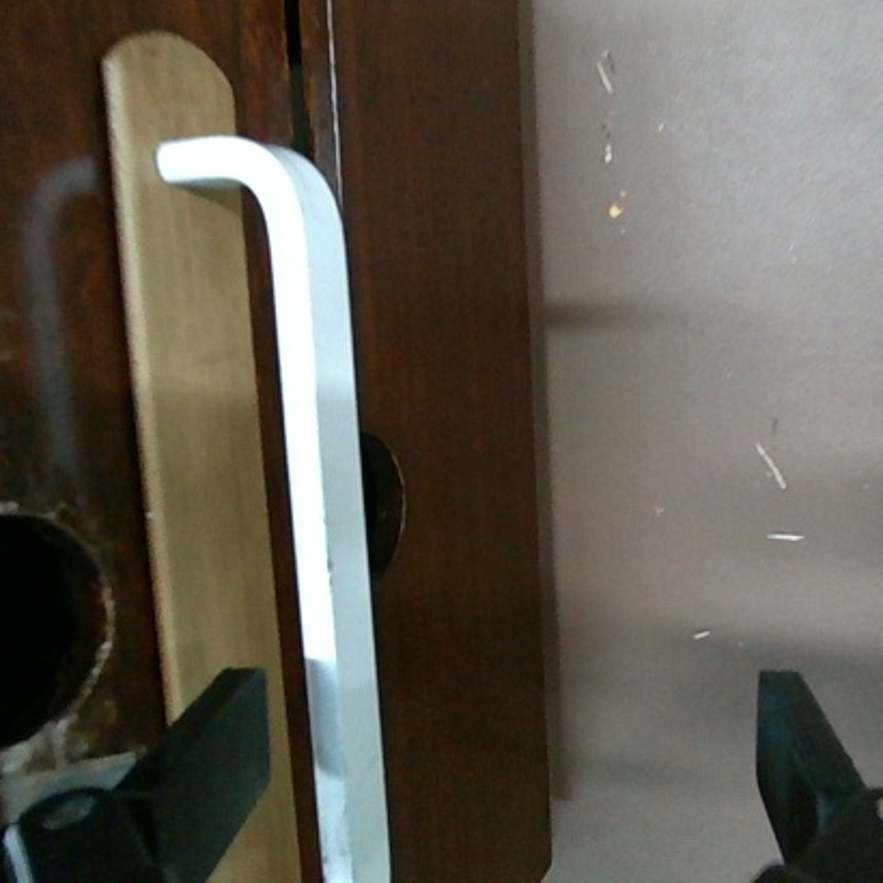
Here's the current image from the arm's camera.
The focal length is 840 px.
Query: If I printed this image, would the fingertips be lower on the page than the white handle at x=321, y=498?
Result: yes
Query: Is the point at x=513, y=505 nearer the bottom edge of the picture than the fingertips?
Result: no
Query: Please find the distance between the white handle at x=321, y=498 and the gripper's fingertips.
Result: around 55 millimeters
